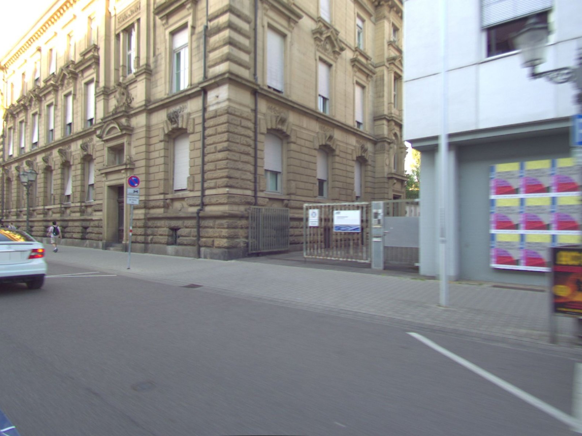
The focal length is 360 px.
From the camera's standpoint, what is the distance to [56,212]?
25.7 metres

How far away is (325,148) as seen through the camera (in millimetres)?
21403

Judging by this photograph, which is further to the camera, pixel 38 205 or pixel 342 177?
pixel 38 205

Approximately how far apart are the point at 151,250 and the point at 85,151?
9980mm

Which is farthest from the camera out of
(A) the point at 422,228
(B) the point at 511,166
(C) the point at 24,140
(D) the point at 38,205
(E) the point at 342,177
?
(C) the point at 24,140

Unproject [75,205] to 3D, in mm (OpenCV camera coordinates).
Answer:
(-14716, -830, 23823)

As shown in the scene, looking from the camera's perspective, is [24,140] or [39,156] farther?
[24,140]

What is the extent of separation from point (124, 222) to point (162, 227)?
300cm

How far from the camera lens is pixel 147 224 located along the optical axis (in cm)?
1798

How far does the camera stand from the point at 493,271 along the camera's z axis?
31.2ft

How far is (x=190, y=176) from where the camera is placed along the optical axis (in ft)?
55.2

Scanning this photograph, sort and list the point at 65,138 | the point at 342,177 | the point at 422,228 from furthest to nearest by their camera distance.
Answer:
the point at 65,138 > the point at 342,177 > the point at 422,228

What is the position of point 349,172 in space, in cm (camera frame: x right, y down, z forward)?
(365, -275, 2299)

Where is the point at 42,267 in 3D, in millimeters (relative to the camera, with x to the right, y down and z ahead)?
(-4858, 944, 6778)

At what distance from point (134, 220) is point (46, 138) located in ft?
51.7

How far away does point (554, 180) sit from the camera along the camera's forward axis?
8659mm

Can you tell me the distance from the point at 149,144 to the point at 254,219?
24.3ft

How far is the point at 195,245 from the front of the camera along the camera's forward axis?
15687mm

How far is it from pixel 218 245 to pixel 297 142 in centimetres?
706

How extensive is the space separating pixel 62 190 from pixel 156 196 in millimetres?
12763

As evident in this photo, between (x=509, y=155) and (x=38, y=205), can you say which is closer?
(x=509, y=155)

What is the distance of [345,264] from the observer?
43.0 feet

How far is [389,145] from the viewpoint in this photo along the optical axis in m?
26.2
